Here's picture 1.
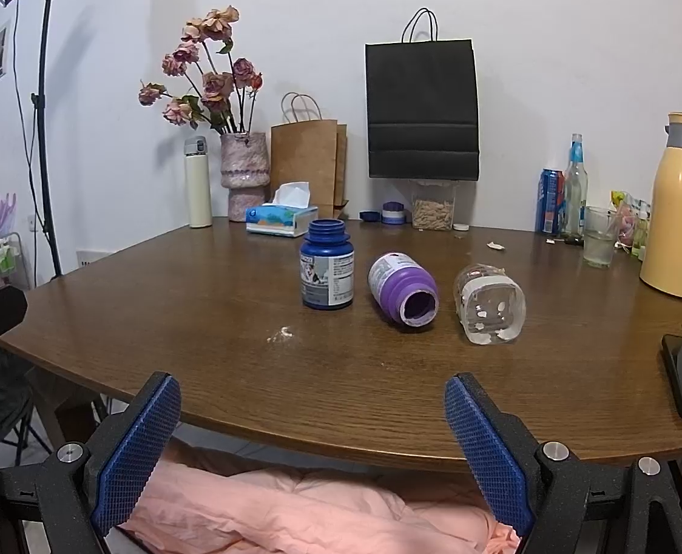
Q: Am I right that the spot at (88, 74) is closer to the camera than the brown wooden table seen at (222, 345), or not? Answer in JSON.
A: {"value": false}
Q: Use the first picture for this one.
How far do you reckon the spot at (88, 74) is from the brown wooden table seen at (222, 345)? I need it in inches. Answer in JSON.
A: {"value_in": 53.9}
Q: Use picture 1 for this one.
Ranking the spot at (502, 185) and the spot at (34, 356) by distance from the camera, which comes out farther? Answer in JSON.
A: {"value": "spot at (502, 185)"}
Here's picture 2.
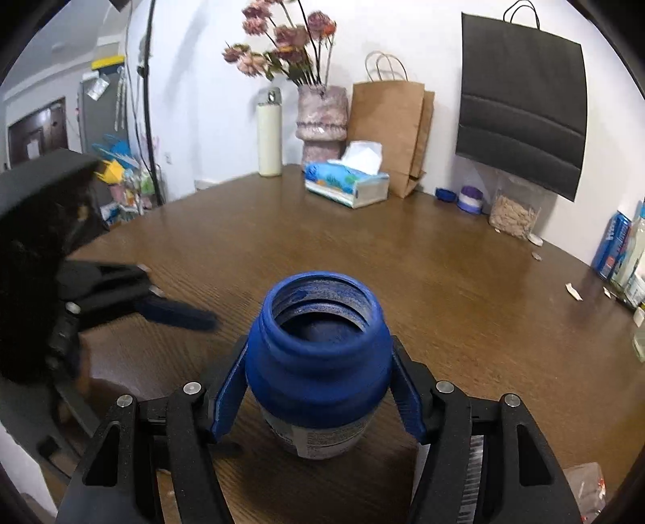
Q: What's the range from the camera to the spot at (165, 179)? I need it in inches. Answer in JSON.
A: {"value_in": 57.5}
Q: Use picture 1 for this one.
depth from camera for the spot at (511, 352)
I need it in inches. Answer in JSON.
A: {"value_in": 13.1}
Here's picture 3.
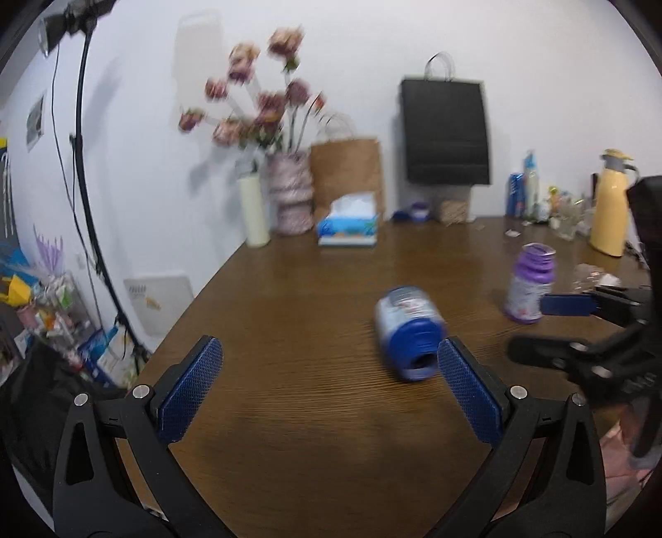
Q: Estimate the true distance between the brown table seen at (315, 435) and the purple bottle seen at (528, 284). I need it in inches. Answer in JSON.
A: {"value_in": 11.7}
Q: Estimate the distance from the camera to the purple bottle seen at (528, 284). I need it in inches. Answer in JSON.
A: {"value_in": 9.7}
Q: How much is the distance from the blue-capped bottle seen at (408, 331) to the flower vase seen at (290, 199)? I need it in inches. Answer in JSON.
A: {"value_in": 21.3}
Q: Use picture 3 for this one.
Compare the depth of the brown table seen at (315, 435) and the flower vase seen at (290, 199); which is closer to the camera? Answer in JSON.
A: {"value": "brown table"}
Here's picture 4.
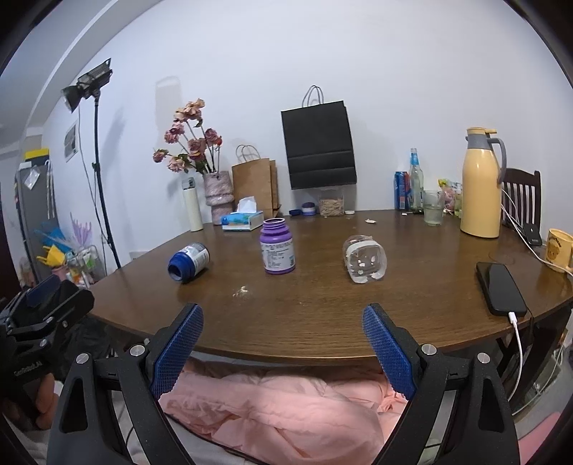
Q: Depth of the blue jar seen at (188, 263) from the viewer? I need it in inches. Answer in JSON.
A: {"value_in": 16.2}
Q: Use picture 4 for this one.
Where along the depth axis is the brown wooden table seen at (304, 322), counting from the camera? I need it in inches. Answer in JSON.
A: {"value_in": 10.7}
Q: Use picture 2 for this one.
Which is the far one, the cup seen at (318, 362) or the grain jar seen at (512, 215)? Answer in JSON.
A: {"value": "grain jar"}
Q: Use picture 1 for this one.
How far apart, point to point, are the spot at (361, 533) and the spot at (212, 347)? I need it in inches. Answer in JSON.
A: {"value_in": 8.8}
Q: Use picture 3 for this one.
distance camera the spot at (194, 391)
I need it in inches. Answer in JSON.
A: {"value_in": 3.0}
